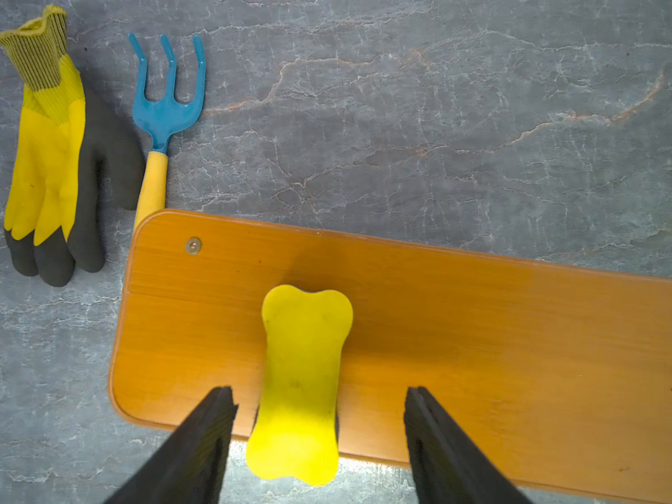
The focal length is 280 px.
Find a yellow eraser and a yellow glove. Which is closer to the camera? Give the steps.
Yellow eraser: pixel (293, 448), depth ≈ 11.3 cm
Yellow glove: pixel (74, 135), depth ≈ 26.3 cm
Comparison: 11.3 < 26.3
Closer to the camera: yellow eraser
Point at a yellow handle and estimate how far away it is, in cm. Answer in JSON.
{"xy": [153, 190], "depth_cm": 27.3}
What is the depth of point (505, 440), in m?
0.133
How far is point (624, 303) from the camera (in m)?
0.138
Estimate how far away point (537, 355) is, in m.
0.136
